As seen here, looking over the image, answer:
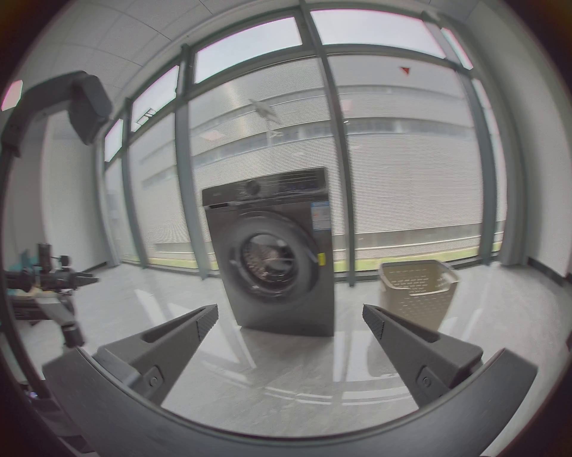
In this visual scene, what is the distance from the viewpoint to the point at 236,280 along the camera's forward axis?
0.732 metres

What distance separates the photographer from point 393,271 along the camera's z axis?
0.714 m

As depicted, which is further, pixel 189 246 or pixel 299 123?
pixel 189 246

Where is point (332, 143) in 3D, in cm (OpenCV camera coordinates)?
(34.2, -64.1, 105.6)

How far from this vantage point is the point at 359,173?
3.366 ft

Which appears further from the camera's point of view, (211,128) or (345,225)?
(211,128)

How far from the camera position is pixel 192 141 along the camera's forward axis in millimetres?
1320

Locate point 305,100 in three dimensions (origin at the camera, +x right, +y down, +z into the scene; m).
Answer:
(0.151, -1.025, 1.014)

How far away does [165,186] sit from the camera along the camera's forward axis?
1504mm

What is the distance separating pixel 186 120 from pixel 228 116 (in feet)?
1.710

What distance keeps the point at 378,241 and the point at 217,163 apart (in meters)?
1.557

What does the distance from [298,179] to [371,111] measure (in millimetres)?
958

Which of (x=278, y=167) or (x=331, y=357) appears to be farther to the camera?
(x=278, y=167)

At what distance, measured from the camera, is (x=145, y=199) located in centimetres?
164.9

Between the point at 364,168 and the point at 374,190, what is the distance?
17.7 cm

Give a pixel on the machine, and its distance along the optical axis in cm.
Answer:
(273,253), 71.3 cm

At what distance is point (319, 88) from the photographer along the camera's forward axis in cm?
96.6

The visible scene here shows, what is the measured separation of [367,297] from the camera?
0.943 meters
